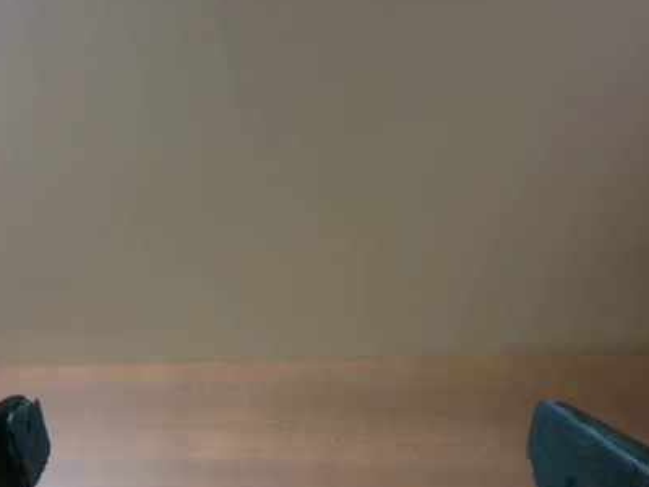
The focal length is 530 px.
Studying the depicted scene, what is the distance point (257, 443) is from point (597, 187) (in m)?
0.488

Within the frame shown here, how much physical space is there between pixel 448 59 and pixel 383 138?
104 mm

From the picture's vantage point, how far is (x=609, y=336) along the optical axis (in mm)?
695

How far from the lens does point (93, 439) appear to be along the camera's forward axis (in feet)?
2.222

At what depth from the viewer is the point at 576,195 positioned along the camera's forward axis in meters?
0.597

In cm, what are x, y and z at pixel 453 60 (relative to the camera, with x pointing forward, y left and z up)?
(53.3, -12.8, 18.3)

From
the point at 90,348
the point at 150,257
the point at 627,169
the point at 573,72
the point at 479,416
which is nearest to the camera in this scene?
the point at 573,72

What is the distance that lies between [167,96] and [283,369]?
0.401 m

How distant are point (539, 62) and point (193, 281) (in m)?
0.490

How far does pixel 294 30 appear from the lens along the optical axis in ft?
1.743

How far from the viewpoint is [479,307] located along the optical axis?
69.1cm

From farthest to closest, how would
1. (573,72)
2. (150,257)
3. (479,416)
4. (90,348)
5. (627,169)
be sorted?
(90,348), (150,257), (479,416), (627,169), (573,72)

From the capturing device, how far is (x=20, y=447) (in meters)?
0.085

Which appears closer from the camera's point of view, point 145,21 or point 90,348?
point 145,21

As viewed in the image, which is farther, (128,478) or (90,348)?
(90,348)

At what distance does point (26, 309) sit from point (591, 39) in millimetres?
809

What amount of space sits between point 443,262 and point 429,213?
7.1 centimetres

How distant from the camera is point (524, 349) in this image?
72.0 centimetres

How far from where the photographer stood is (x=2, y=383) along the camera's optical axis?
79.6 centimetres

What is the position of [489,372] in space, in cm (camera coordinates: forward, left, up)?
(69.4, -20.9, -16.5)

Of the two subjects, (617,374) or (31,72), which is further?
(617,374)

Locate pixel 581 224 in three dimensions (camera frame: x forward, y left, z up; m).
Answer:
(0.616, -0.290, 0.022)

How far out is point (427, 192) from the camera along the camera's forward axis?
0.610 m
